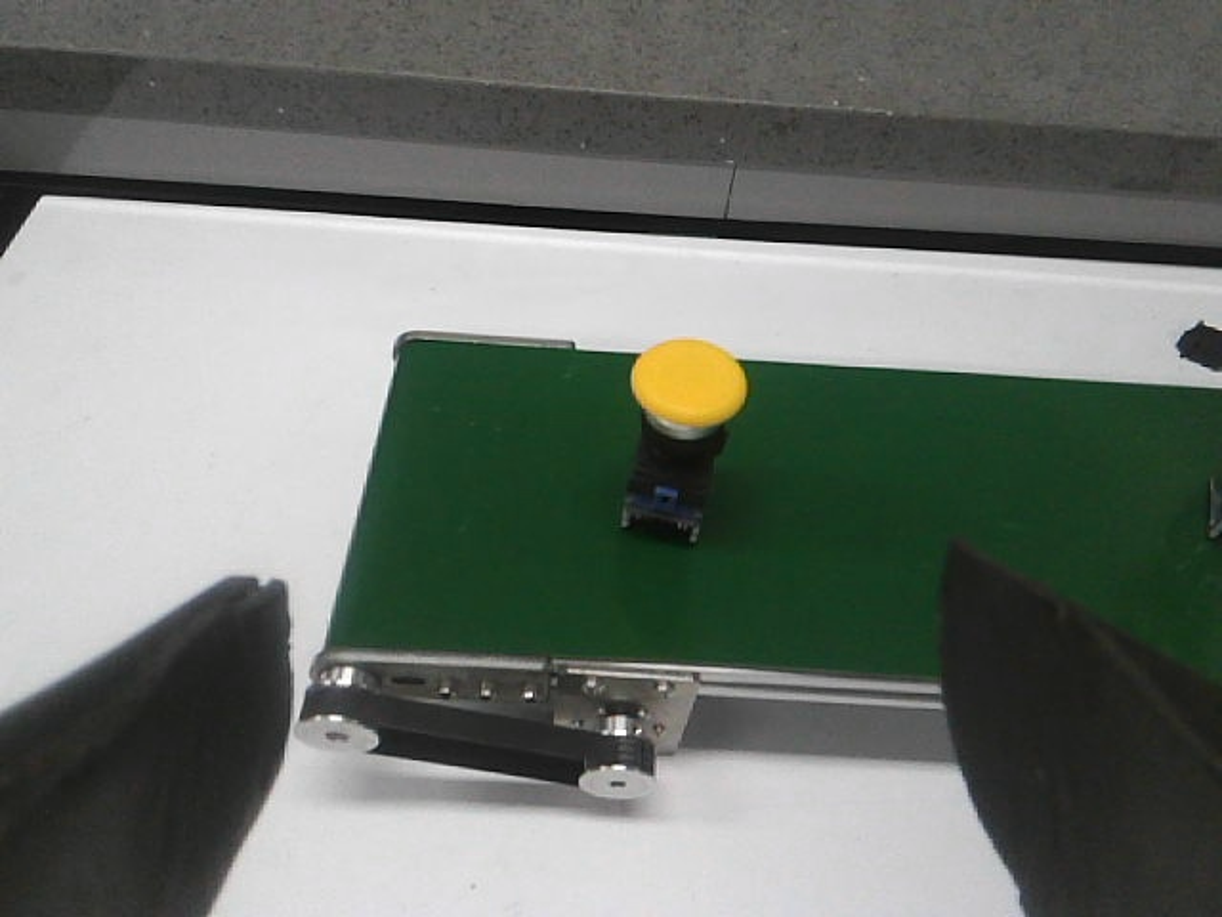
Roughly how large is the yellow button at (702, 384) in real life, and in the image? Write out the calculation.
True size ≈ 3.8 cm
Opposite edges: (632, 371), (746, 393)
Apparent size = √((746 - 632)² + (393 - 371)²) = 116 px
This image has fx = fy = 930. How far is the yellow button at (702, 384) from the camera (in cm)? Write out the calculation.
Depth = focal length · true size / apparent size = 930 · 3.8 / 116 = 30.5 cm
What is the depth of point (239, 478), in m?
0.441
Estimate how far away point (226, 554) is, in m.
0.415
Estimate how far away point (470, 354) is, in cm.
40.9
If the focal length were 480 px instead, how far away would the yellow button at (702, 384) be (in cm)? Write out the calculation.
Depth = focal length · true size / apparent size = 480 · 3.8 / 116 = 15.7 cm
